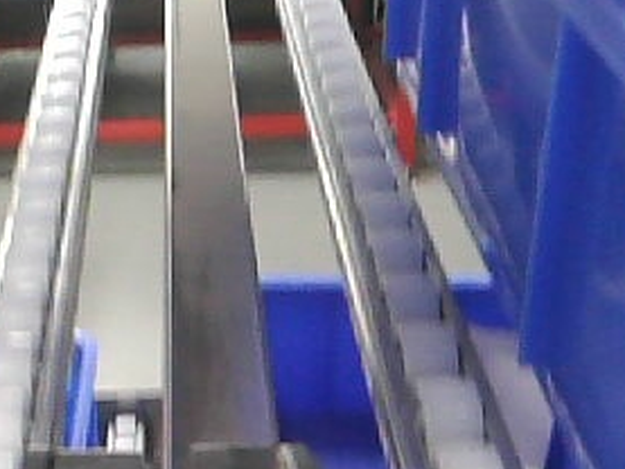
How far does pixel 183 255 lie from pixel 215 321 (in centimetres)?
5.0

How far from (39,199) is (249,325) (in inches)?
6.57

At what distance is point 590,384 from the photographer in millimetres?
396

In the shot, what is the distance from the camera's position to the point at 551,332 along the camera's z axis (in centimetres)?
45.1

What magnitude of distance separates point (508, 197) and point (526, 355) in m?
0.098

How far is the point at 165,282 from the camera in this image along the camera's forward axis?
47.3cm

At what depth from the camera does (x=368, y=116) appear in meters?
0.644

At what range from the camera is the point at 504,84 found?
1.544ft

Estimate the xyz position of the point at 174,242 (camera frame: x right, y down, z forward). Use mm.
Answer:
(-61, 3, 495)

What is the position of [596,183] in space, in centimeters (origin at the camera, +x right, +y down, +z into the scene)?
(9.5, -1.8, 39.8)

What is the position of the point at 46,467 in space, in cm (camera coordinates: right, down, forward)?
(-2.5, 2.2, 10.5)

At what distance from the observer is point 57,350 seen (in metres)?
0.459

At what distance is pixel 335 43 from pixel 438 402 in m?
0.374

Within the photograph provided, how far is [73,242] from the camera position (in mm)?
542

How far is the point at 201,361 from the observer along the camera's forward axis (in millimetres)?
419

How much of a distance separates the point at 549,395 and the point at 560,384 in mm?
18

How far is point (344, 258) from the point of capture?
0.519 m
